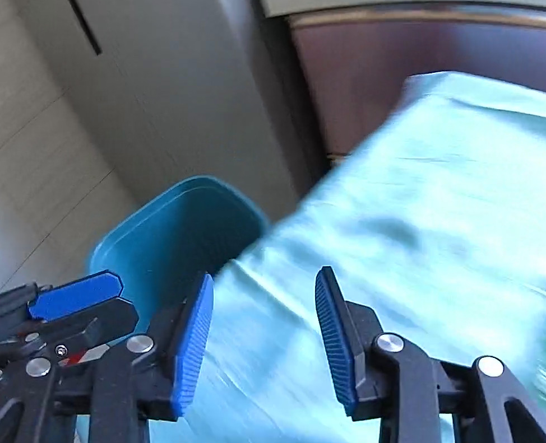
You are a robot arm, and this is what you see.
<question>I'd like the distance from the camera to the spot at (77, 172). Round it. Don't use digits.</question>
<answer>one hundred nineteen centimetres</answer>
<question>Would the spot at (1, 203) be farther from the viewpoint than the spot at (349, 138)? Answer yes or no.</question>
<answer>yes</answer>
<question>closer one? the spot at (536, 178) / the spot at (269, 428)</question>
<answer>the spot at (269, 428)</answer>
<question>How far back from the lens is the spot at (364, 406)? Round it. Don't use digits.</question>
<answer>seven centimetres</answer>
